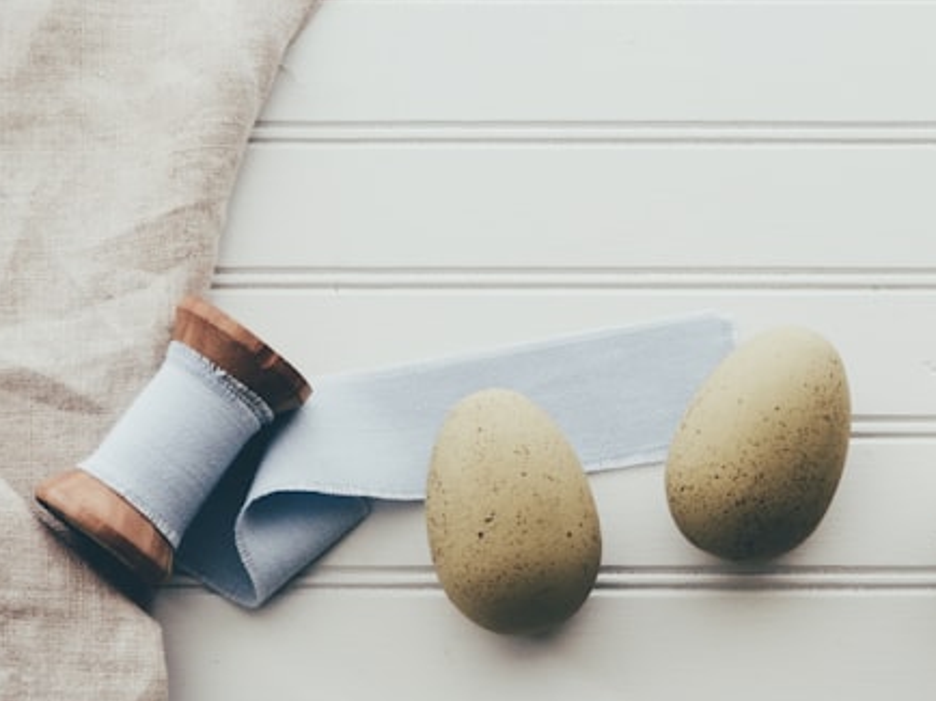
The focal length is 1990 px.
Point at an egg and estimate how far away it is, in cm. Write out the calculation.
Location: (510, 514)
Edges: (484, 391), (533, 630)
Apparent size = √((533 - 484)² + (630 - 391)²) = 244 px
True size ≈ 5.6 cm
Depth = focal length · true size / apparent size = 1990 · 5.6 / 244 = 45.7 cm
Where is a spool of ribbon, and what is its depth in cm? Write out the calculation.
Location: (346, 443)
Edges: (48, 507), (727, 352)
Apparent size = √((727 - 48)² + (507 - 352)²) = 696 px
True size ≈ 17.0 cm
Depth = focal length · true size / apparent size = 1990 · 17.0 / 696 = 48.6 cm
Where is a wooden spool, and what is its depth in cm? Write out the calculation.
Location: (113, 507)
Edges: (95, 551), (255, 335)
Apparent size = √((255 - 95)² + (551 - 335)²) = 269 px
True size ≈ 6.3 cm
Depth = focal length · true size / apparent size = 1990 · 6.3 / 269 = 46.6 cm
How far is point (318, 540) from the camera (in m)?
0.488
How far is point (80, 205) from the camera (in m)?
0.497
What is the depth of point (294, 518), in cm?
48.6
